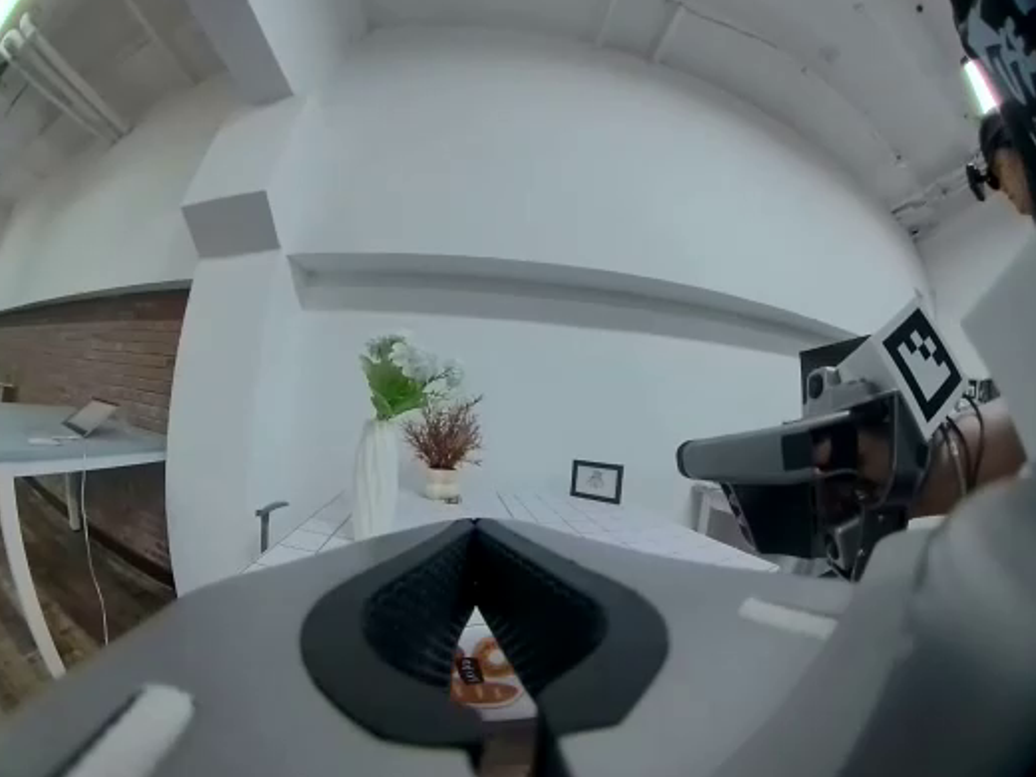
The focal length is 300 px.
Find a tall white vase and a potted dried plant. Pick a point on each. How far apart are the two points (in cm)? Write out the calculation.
Tall white vase: pixel (377, 445), depth ≈ 45.3 cm
Potted dried plant: pixel (445, 437), depth ≈ 75.8 cm
Difference across the image ≈ 8.7 cm
Depth difference = 75.8 - 45.3 = 30.5 cm
Distance = sqrt(difference across the image^2 + depth difference^2) = sqrt(8.7^2 + 30.5^2) = 31.7 cm
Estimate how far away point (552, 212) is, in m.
0.95
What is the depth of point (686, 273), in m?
0.94
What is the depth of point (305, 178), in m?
0.91
